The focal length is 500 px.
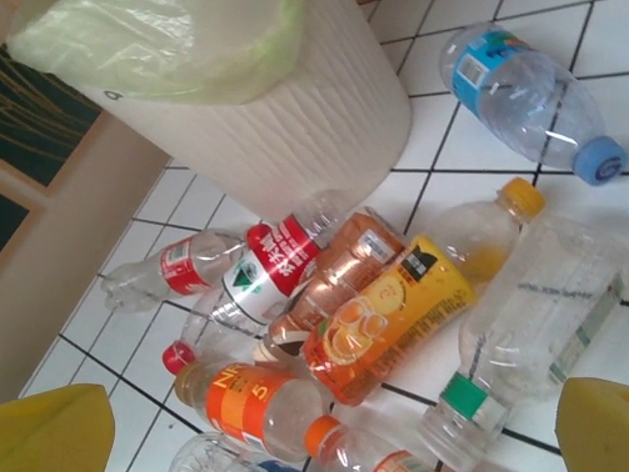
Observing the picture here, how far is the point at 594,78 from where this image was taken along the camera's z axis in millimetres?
407

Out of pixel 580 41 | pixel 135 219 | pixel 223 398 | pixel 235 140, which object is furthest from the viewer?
pixel 135 219

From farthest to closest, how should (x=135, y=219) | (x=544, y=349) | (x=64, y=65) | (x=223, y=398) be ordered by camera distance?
1. (x=135, y=219)
2. (x=223, y=398)
3. (x=64, y=65)
4. (x=544, y=349)

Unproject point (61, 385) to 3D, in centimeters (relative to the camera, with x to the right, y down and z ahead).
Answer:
(-33.0, 19.5, 65.0)

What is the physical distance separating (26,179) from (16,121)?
0.281 feet

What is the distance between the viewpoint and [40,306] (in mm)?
774

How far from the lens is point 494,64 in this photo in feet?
1.269

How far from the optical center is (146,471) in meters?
0.476

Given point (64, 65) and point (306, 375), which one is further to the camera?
point (306, 375)

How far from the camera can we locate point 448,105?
1.627ft

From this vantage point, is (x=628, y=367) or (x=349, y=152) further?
(x=349, y=152)

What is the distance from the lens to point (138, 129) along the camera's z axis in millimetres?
424

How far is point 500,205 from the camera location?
0.353 m

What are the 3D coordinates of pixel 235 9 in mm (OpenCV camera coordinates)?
(-50, -143, 309)

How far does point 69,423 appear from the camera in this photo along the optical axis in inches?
3.18

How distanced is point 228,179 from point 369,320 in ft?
0.656

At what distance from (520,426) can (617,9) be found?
1.230 ft

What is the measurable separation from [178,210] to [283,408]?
0.430m

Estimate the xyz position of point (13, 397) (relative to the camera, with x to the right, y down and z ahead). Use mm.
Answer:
(-459, 247, 759)

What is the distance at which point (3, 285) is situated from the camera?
2.414ft

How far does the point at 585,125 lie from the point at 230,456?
0.346 m

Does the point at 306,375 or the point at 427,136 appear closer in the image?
the point at 306,375

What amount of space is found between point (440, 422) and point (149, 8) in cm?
29.9
